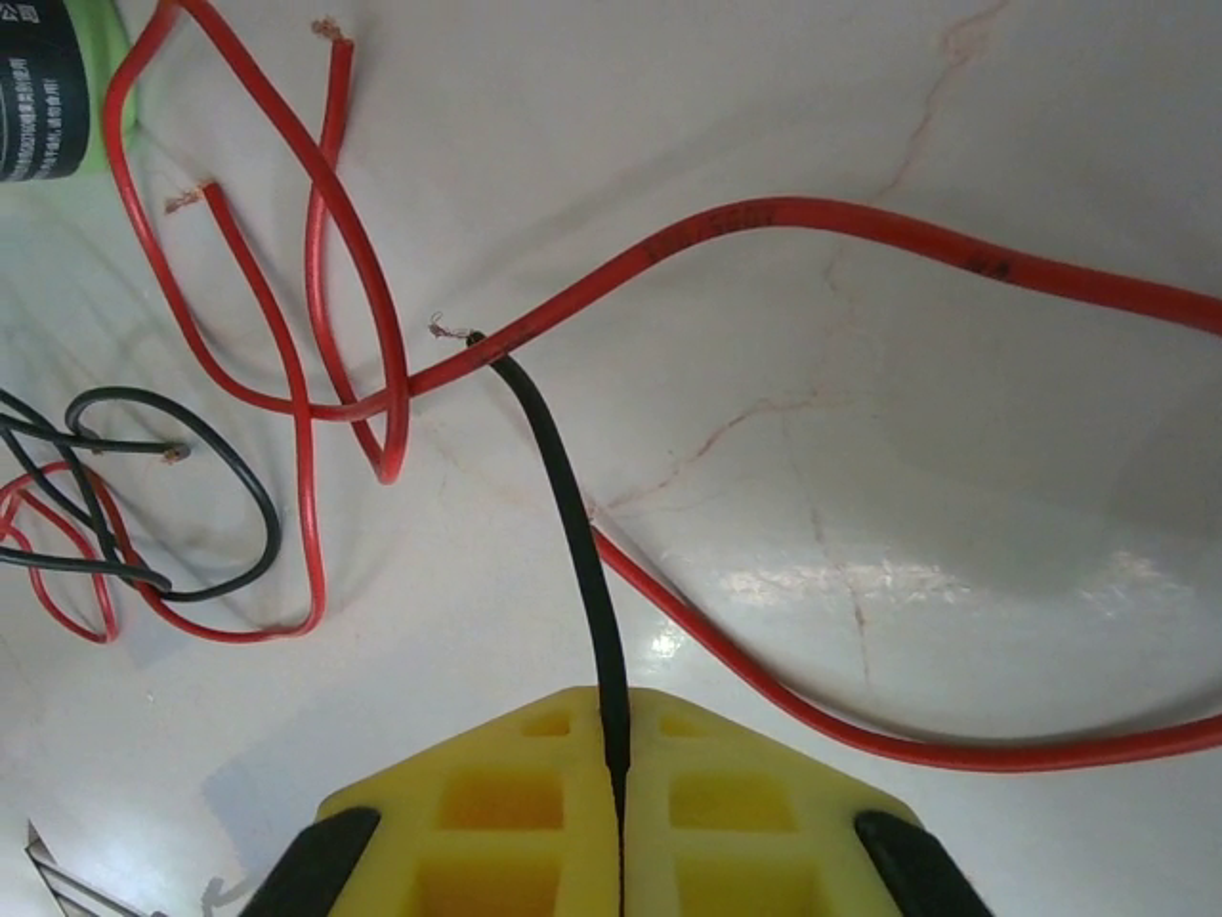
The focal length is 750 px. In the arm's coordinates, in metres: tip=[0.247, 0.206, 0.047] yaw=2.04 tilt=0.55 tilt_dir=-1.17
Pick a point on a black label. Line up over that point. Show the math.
Black label: pixel (44, 90)
Where the gripper would land: (735, 587)
Error right in the image ≈ -0.140 m
Error up in the image ≈ 0.073 m
Image right, in the arm's axes = (cos(yaw), sin(yaw)) = (cos(2.04), sin(2.04)) = (-0.452, 0.892)
Image up, in the arm's axes = (-sin(yaw), cos(yaw)) = (-0.892, -0.452)
Move = error right × image right + error up × image up = -0.140 × (-0.452, 0.892) + 0.073 × (-0.892, -0.452) = (-0.002, -0.158) m
Goal = tip + move = (0.247, 0.206) + (-0.002, -0.158) = (0.245, 0.048) m
Length of the move = √((-0.002)² + (-0.158)²) = 0.158 m
Lined up before the move (within 0.02 m)? 0.158 ≥ 0.02, so no
